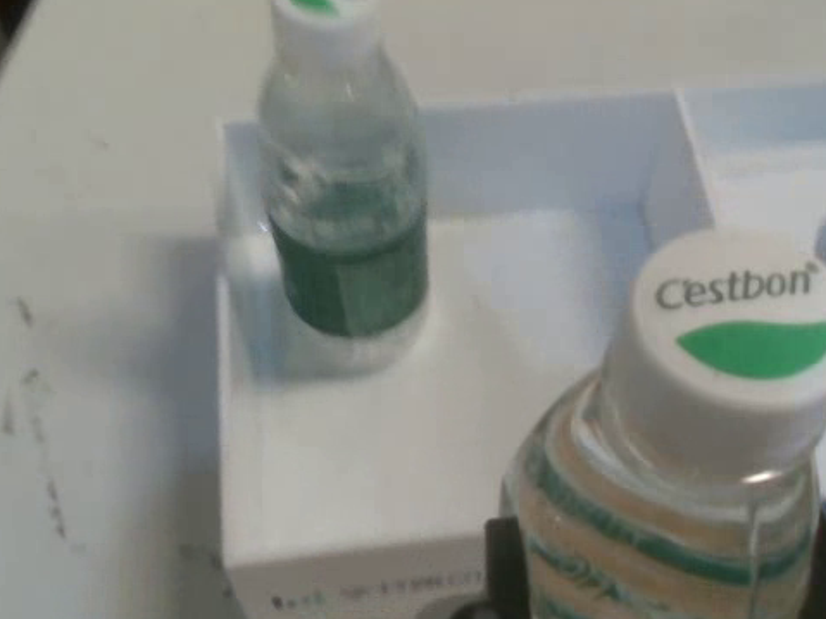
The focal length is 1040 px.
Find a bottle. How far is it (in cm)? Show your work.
Location: (344, 150)
Opposite edges: (262, 177), (425, 169)
Size in the image = √((425 − 262)² + (177 − 169)²) = 163 px
True size ≈ 5.8 cm
Depth = focal length × true size / size in the image = 1040 × 5.8 / 163 = 37.0 cm
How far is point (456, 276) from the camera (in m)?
0.491
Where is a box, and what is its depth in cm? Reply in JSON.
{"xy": [362, 481], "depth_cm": 43.4}
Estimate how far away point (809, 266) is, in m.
0.141
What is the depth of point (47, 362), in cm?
46.2
